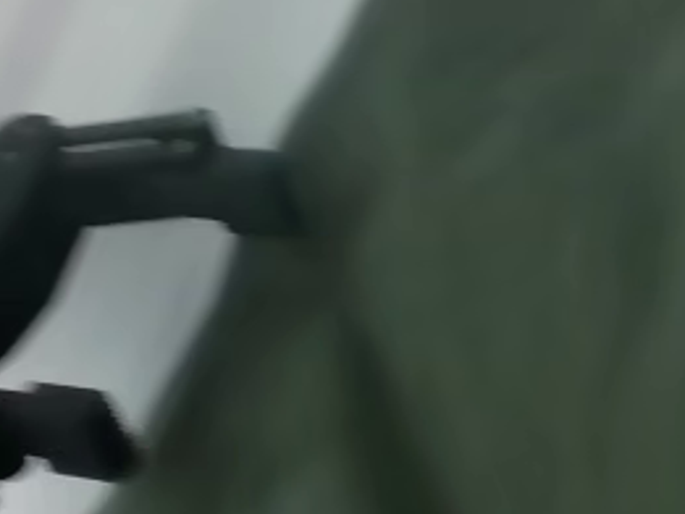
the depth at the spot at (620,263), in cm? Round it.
31

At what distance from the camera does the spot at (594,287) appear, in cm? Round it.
32

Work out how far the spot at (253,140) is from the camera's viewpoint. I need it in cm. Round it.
48

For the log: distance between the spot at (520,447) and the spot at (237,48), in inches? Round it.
9

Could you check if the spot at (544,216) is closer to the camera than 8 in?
no

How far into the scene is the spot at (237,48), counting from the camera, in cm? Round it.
51

